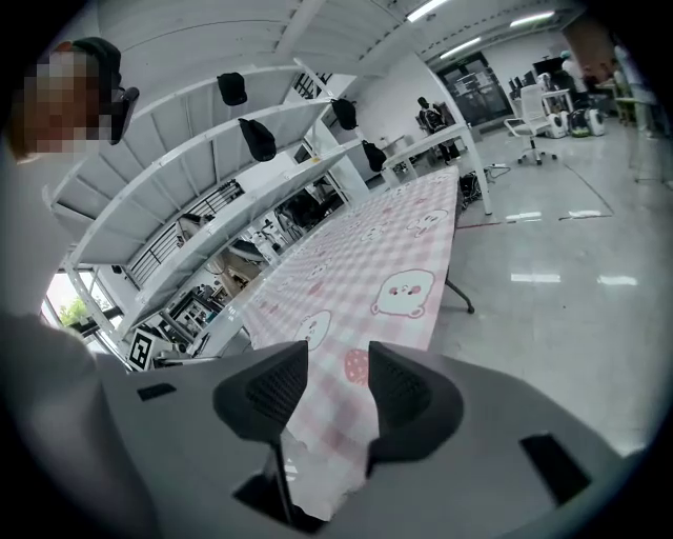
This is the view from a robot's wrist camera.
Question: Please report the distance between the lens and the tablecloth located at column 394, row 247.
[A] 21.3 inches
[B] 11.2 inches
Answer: B

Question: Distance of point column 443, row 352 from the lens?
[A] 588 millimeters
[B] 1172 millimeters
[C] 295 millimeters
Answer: A

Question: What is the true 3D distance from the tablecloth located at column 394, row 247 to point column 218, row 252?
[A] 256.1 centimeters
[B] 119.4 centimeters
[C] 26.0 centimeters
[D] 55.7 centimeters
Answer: B

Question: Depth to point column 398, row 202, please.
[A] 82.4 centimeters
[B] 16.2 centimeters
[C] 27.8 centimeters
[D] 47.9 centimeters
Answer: D

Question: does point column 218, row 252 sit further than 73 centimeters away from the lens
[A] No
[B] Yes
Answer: B

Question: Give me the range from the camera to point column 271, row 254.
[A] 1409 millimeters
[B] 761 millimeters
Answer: B

